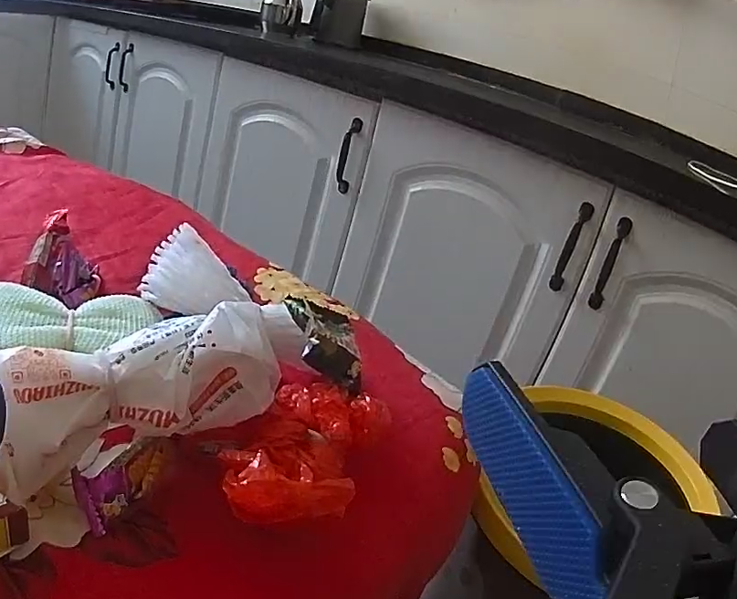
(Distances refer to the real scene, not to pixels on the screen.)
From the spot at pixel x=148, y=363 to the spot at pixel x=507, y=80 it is 1240 millimeters.
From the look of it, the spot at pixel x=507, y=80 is 1258 millimeters from the camera.
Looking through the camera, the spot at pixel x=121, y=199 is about 520 millimeters away.
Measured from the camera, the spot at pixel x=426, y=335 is 904 millimeters away.
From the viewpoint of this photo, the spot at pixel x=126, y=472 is 227 millimeters away.
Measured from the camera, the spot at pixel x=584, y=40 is 1134 millimeters away.
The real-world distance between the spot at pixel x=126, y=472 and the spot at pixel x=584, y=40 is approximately 1277 millimeters.
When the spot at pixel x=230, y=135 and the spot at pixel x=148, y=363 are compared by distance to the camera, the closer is the spot at pixel x=148, y=363.
